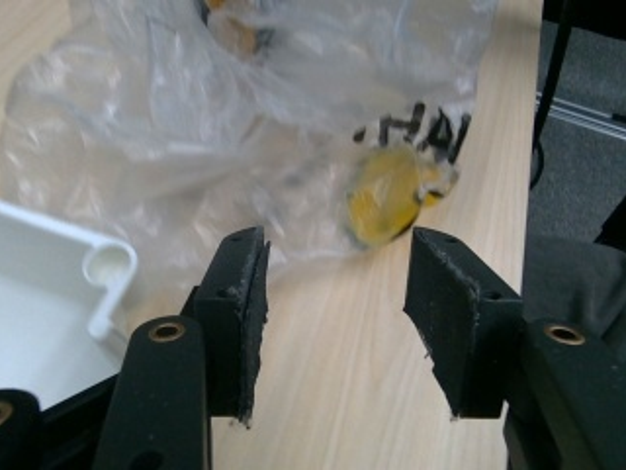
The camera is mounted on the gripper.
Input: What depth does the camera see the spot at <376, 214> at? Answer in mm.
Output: About 244 millimeters.
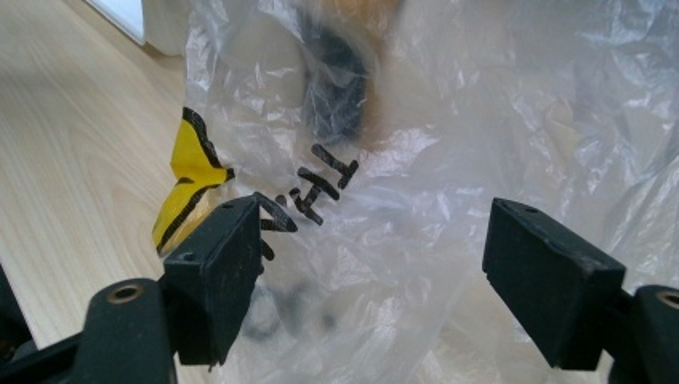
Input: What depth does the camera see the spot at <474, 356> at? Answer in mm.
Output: About 174 millimeters.
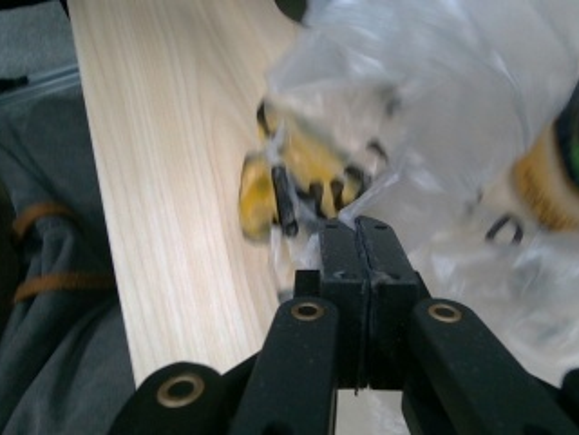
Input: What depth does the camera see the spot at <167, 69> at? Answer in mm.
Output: About 228 millimeters.
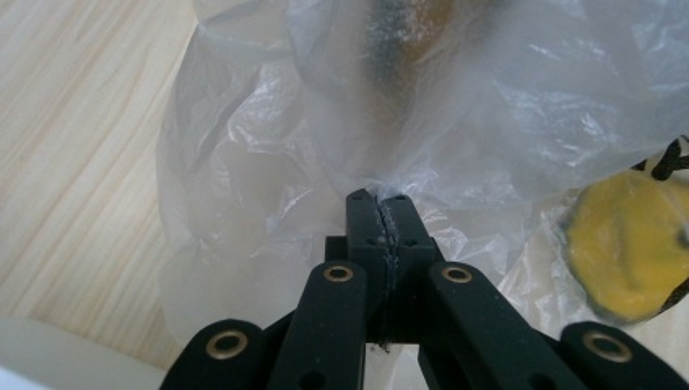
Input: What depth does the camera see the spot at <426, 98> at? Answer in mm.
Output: About 141 millimeters.
